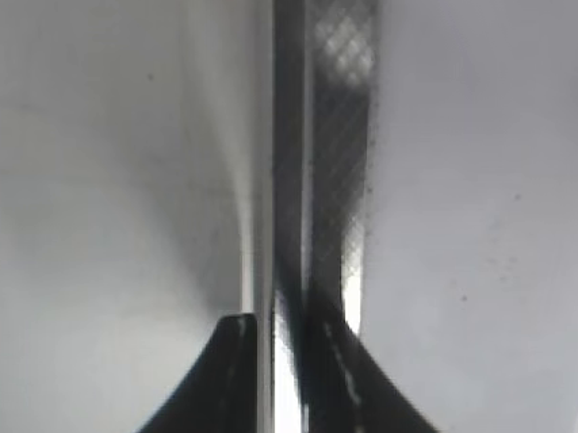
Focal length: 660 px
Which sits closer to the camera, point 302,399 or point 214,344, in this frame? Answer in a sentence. Point 214,344 sits closer.
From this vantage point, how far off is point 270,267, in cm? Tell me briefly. Looks like 12.3cm.
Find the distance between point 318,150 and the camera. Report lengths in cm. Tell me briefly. Estimated at 11.0cm.
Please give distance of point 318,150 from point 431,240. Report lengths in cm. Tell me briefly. roughly 2.9cm
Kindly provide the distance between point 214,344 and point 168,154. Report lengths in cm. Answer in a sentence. The distance is about 3.4cm.
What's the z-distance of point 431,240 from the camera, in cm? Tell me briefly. Approximately 12.3cm.
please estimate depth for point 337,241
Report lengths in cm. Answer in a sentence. The camera is 11.8cm from point 337,241.
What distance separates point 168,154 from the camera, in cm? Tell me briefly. Depth: 11.6cm.
